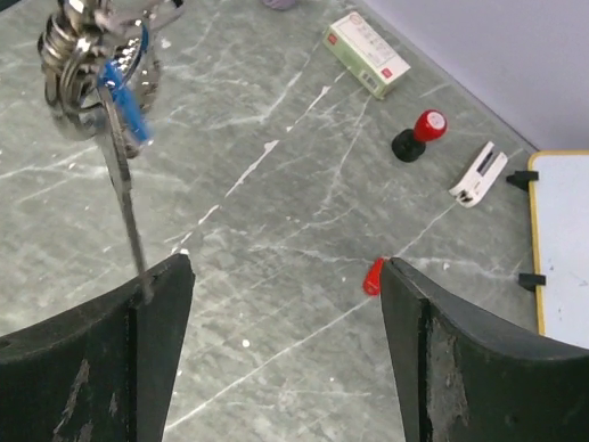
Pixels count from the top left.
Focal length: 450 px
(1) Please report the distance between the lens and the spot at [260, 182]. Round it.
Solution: Approximately 20 in
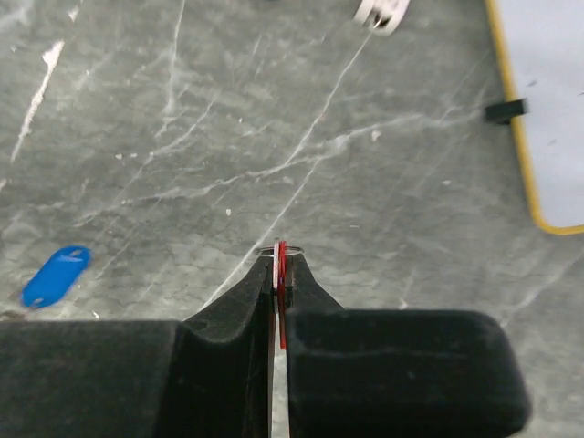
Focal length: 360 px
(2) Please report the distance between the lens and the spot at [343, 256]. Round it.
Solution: Approximately 12 in
